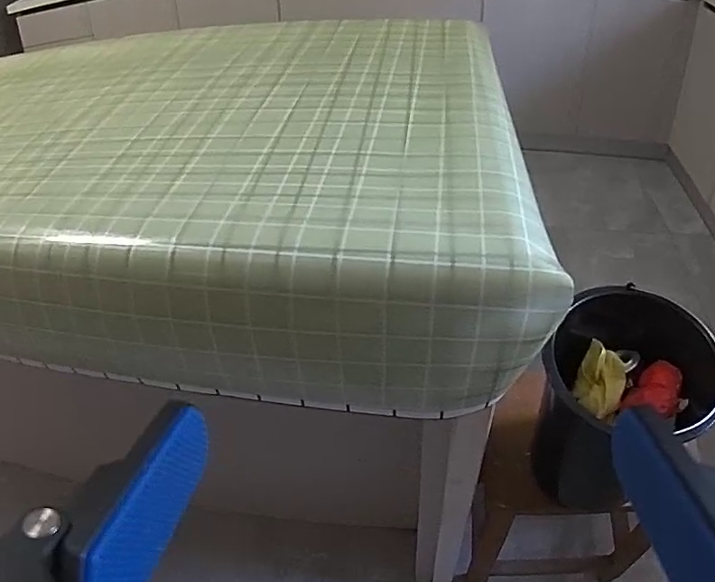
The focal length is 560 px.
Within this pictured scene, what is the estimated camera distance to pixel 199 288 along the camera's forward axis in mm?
449

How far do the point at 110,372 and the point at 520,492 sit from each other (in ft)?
1.863

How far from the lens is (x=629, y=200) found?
1926 millimetres

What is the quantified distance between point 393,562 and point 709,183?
1.718 meters

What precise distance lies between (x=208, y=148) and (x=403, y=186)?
23.0 centimetres

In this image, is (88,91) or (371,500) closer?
(88,91)

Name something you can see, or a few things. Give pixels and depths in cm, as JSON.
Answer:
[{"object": "black bucket", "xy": [707, 354], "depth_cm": 59.3}, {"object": "low wooden stool", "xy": [510, 510], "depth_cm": 72.8}, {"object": "green plaid cloth", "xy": [202, 184], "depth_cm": 52.4}]

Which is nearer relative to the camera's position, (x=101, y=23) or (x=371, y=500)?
(x=371, y=500)

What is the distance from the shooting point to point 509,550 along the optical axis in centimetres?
102.7

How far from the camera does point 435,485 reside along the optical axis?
0.696 meters

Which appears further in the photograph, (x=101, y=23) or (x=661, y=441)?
(x=101, y=23)

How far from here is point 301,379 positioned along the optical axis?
1.625ft

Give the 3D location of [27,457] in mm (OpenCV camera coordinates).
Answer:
(-860, 440, 1199)

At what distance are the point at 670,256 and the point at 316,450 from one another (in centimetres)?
141.9

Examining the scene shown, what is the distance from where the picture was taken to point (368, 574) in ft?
3.426

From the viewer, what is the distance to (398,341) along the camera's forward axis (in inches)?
17.77

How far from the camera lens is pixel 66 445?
3.581 feet

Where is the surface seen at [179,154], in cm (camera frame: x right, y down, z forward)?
(-19.9, -14.7, 57.4)
